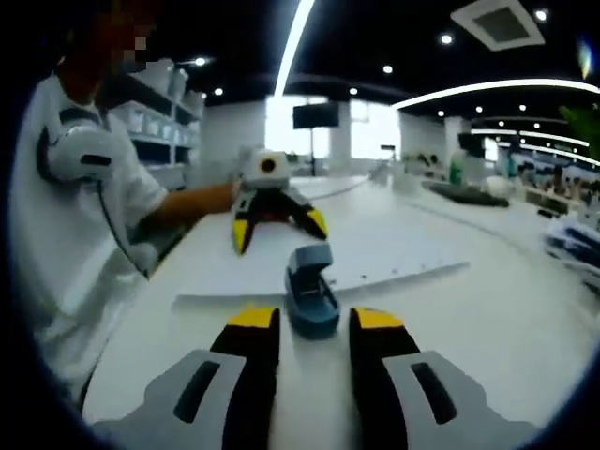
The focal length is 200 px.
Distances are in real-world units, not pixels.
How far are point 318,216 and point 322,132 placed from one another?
4.476 meters

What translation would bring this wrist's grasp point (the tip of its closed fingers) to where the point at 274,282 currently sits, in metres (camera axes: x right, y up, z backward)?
(-0.044, -0.002, -0.044)

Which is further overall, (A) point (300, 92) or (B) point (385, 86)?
(A) point (300, 92)

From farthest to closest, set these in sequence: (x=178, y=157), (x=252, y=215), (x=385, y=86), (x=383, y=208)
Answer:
(x=385, y=86) > (x=178, y=157) > (x=383, y=208) > (x=252, y=215)

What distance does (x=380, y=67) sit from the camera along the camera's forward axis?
285.0cm

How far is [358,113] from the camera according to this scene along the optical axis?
4328mm

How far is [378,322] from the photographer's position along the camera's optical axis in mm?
87

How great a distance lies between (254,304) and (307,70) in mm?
4284

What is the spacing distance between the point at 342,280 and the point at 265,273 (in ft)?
0.243

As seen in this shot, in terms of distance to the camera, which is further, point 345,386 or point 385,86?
point 385,86

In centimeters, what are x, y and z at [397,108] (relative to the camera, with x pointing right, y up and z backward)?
(230.1, 296.7, -438.4)

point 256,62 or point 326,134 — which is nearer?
point 256,62

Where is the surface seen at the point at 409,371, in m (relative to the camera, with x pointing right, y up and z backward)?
(0.034, -0.052, -0.047)

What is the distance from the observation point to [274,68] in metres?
2.949

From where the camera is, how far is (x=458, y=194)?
0.480 metres

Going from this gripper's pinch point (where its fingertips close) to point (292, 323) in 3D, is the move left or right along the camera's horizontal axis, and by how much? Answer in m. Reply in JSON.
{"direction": "left", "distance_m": 0.023}

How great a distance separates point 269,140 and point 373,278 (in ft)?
14.522

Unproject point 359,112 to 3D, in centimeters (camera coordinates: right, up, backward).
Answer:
(119.9, 264.6, -432.2)

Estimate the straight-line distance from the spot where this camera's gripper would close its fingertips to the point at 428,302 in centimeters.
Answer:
8.3

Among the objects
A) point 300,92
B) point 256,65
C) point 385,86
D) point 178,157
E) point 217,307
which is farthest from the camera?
point 300,92

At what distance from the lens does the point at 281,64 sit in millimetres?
2625

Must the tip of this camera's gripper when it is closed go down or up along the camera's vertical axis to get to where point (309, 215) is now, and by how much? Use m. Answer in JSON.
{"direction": "up", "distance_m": 0.061}

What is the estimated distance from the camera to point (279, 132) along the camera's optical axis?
13.469 feet

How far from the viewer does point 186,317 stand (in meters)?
0.118

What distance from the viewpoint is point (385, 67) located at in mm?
2811

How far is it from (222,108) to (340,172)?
316.1 cm

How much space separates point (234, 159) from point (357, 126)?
298.3 centimetres
